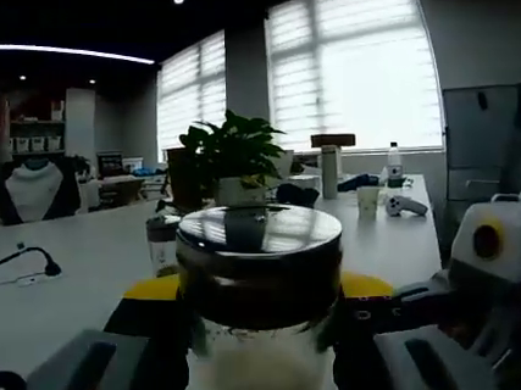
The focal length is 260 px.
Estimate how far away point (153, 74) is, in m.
4.080
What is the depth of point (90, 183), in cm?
230.3
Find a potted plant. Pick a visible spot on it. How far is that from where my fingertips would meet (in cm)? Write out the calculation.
Where the fingertips would meet: at (257, 261), depth ≈ 12.4 cm
Potted plant: at (233, 155), depth ≈ 90.1 cm
Ahead = object depth - fingertip depth = 90.1 - 12.4 = 77.7 cm
Right of the fingertips ≈ -9.8 cm
Down from the fingertips ≈ -7.7 cm
Distance = √(ahead² + right² + down²) = √(77.7² + (-9.8)² + (-7.7)²) = 78.7 cm
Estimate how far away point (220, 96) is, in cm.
316.5
